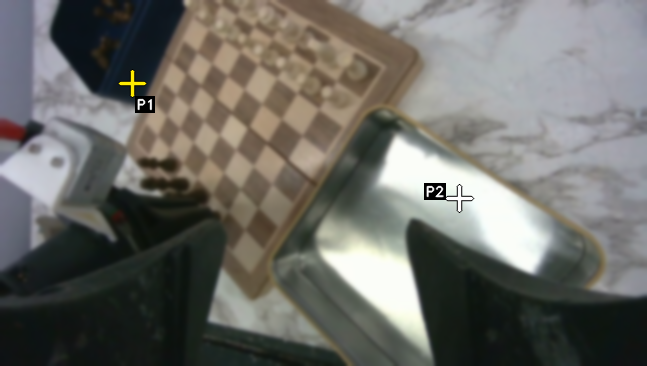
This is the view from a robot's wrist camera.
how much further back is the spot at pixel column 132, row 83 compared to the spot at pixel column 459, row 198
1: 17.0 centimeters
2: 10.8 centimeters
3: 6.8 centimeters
1
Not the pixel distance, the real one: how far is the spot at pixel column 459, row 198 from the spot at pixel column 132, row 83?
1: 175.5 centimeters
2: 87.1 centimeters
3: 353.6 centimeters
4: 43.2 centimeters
4
